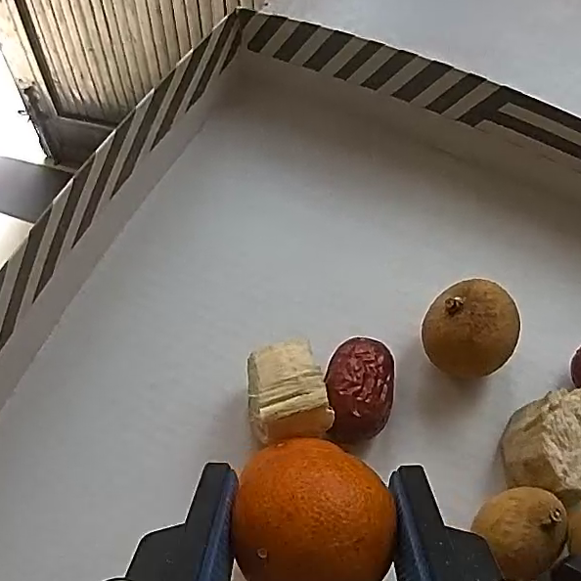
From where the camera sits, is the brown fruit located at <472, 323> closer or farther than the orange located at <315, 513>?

farther

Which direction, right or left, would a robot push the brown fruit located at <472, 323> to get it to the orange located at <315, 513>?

left

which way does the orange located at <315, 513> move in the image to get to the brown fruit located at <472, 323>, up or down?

up

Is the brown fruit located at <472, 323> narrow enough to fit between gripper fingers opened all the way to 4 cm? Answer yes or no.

Yes.

